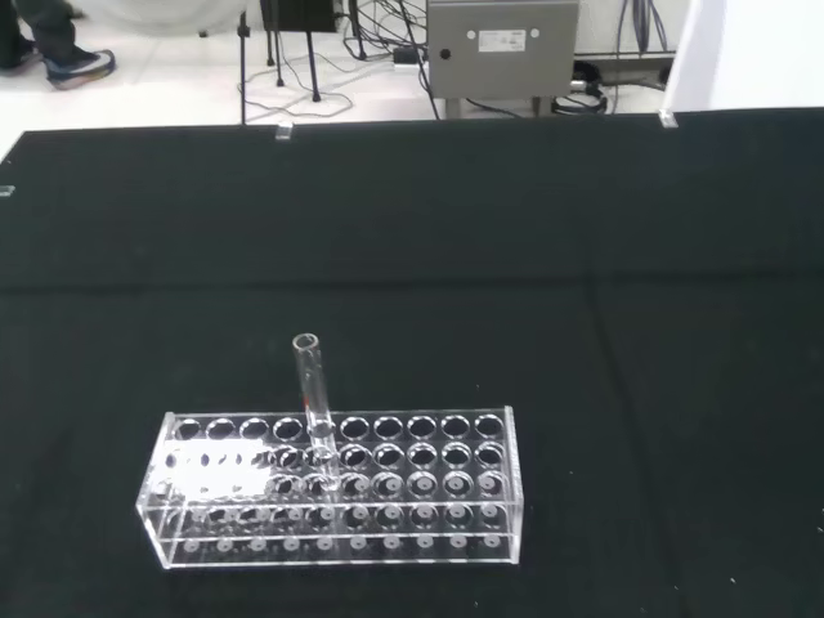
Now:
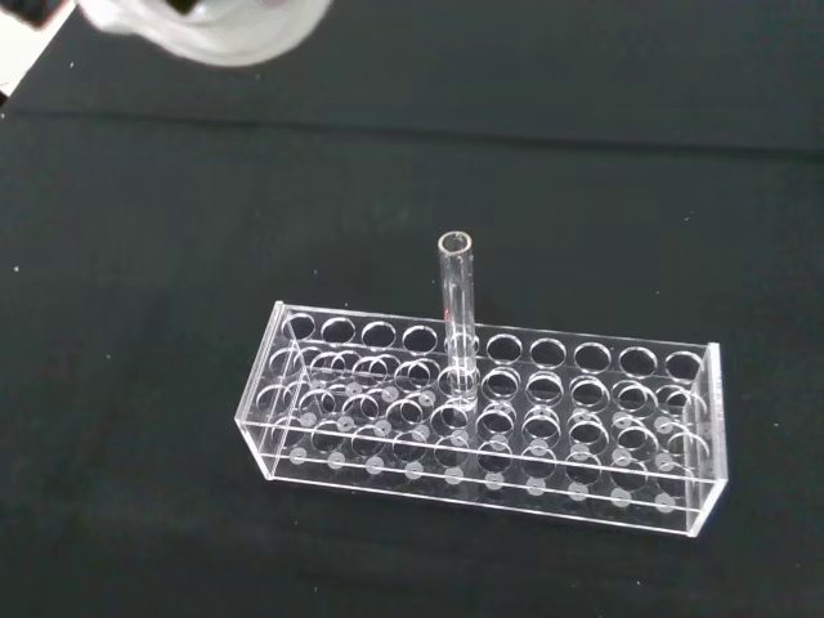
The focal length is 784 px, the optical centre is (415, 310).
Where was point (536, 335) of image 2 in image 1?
[379, 415]
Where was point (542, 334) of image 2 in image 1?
[384, 414]
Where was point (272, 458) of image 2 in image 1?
[170, 544]
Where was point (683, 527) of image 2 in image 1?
[506, 555]
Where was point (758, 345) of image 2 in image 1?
[552, 412]
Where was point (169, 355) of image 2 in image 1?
[71, 478]
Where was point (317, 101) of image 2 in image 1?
[190, 262]
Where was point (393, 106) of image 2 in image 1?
[255, 261]
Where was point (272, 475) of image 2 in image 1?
[170, 563]
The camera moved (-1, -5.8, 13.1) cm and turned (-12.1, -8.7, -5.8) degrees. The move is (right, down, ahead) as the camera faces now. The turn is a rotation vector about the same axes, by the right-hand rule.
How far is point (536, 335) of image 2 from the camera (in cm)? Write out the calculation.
Match in image 1: (379, 415)
Lens distortion: small
With the camera's turn undone = (379, 415) rotated by (12.1, 8.7, 5.8) degrees = (496, 251)
Parallax in y = 251 − 335 = -84 px
Pixels from centre = 251 − 310 = -59 px
Depth = (focal length × move down − pixels from centre × move ahead) ÷ parallax = (784 × (-5.8) − (-59) × 13.1) ÷ (-84) = (-4547.2 − (-772.9)) ÷ (-84) = -3774.3 ÷ (-84) = 44.9 cm
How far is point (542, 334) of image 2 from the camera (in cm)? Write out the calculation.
Match in image 1: (384, 414)
Lens distortion: small
With the camera's turn undone = (384, 414) rotated by (12.1, 8.7, 5.8) degrees = (502, 250)
Parallax in y = 250 − 334 = -84 px
Pixels from centre = 250 − 310 = -60 px
Depth = (focal length × move down − pixels from centre × move ahead) ÷ parallax = (784 × (-5.8) − (-60) × 13.1) ÷ (-84) = (-4547.2 − (-786)) ÷ (-84) = -3761.2 ÷ (-84) = 44.8 cm
